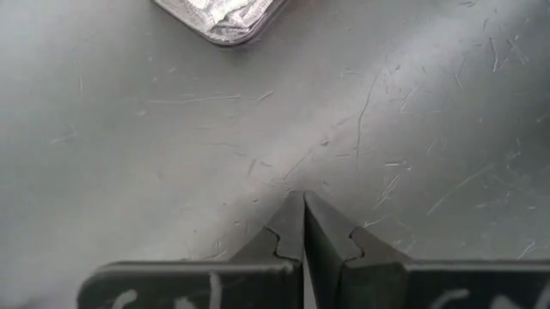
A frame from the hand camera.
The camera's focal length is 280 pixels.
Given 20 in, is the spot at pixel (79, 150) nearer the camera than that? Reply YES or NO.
YES.
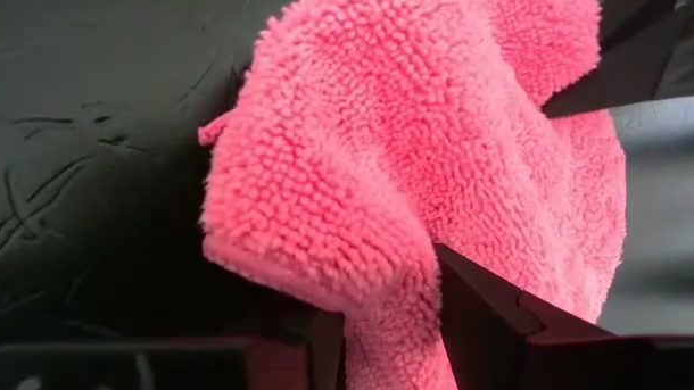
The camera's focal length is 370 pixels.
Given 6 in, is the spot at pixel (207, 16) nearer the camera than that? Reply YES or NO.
YES.
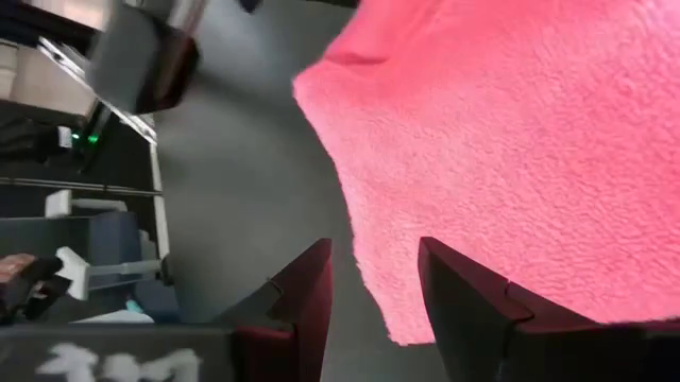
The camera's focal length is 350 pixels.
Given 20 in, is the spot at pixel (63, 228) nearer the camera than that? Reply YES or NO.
NO.
